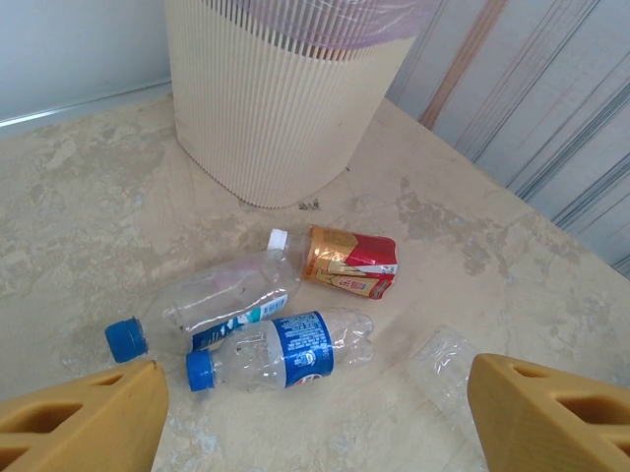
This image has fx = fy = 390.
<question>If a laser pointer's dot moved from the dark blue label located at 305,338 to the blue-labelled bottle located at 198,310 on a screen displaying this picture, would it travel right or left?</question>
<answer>left</answer>
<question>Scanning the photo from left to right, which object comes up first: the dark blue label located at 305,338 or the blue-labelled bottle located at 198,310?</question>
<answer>the blue-labelled bottle</answer>
